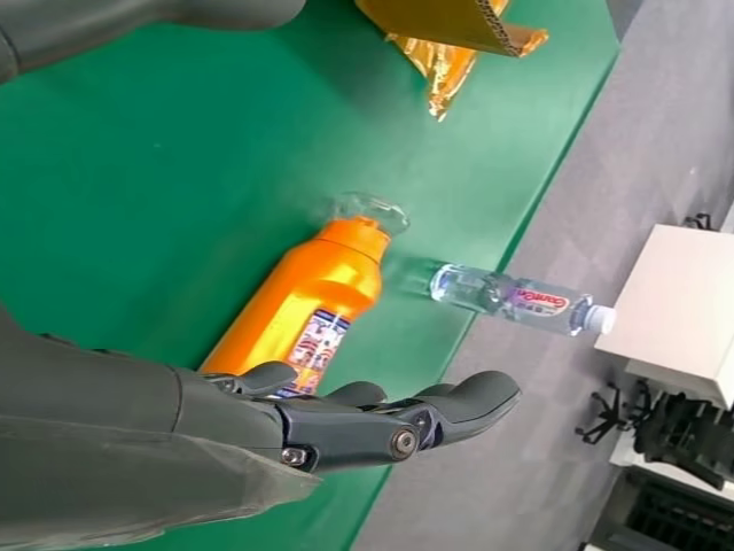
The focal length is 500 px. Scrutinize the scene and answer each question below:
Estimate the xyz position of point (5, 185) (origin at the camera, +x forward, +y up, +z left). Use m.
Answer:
(0.268, 0.050, 0.199)

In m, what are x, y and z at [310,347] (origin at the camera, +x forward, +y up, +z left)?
(0.405, -0.059, 0.047)

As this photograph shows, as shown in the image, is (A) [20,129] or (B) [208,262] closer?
(A) [20,129]

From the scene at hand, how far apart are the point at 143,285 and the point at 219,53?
0.17 meters

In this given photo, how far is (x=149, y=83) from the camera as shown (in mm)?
306

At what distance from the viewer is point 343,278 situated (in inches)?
15.29

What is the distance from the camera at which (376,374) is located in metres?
0.54

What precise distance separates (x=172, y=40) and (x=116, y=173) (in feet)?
0.30

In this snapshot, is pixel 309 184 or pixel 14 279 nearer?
pixel 14 279

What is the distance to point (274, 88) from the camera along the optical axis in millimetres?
366

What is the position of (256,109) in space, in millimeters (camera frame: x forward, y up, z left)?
(360, 121, 81)

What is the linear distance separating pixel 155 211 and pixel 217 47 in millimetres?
117

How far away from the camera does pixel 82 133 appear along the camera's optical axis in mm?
288

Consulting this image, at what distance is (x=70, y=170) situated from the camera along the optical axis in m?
0.29

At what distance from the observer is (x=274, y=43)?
0.36 metres

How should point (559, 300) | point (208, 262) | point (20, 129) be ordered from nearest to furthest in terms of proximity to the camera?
point (20, 129), point (208, 262), point (559, 300)

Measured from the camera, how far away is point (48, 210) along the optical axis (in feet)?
0.94

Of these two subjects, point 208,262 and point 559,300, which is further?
point 559,300

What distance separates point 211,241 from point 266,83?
0.12 m

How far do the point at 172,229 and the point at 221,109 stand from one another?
0.09 m

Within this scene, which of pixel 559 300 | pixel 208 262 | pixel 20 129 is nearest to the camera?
pixel 20 129

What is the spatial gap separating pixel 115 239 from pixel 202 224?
60 millimetres

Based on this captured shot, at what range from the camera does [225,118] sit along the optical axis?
0.35 metres
